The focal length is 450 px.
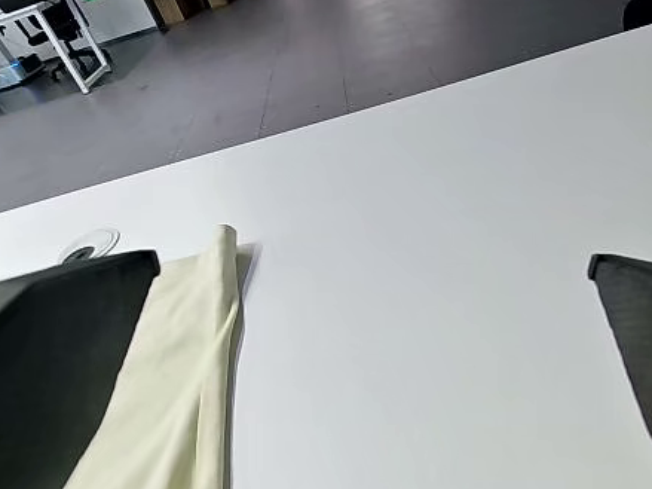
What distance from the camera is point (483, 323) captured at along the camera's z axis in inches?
9.70

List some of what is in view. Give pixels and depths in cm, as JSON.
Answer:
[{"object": "pale yellow T-shirt", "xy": [164, 431], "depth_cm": 26.3}, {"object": "white table", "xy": [499, 150], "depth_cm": 37.1}]

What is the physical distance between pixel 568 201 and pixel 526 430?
17.2 centimetres

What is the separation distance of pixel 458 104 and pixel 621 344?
416mm

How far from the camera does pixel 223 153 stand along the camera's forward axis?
0.530m

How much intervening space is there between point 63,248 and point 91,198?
0.094 m

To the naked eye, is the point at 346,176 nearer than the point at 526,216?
No

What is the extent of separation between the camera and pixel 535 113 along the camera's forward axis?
1.302 feet

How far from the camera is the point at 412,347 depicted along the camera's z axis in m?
0.250

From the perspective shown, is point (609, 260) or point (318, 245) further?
point (318, 245)

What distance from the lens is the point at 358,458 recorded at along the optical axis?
21.4 cm

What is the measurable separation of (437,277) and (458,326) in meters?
0.043

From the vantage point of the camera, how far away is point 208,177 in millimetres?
492

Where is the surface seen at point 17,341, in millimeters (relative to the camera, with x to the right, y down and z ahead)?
(-41, 13, 66)

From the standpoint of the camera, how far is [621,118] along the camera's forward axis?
353 millimetres

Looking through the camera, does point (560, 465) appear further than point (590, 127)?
No

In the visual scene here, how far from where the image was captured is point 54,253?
0.459 metres

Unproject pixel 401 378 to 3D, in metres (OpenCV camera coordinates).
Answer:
(0.040, 0.071, 0.238)
